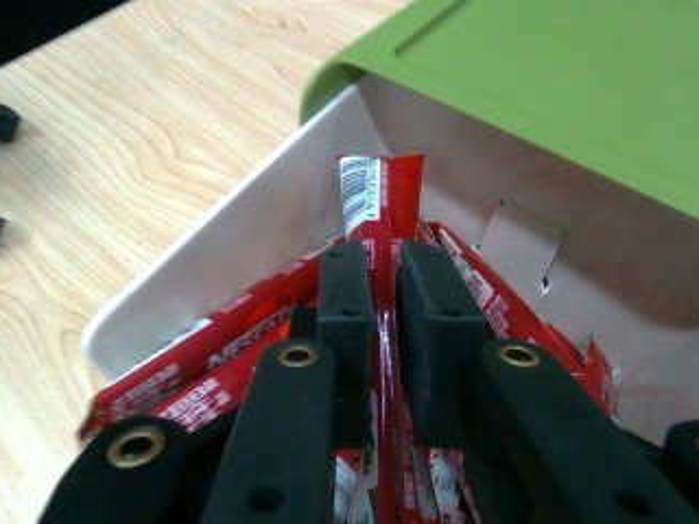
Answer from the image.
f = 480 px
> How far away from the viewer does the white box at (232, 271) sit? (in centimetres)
14.8
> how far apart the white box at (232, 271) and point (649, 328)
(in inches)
5.9
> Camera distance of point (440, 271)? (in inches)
3.5
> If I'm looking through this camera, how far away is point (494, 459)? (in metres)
0.068
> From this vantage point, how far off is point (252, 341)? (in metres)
0.149
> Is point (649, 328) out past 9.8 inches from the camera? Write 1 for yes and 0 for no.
0
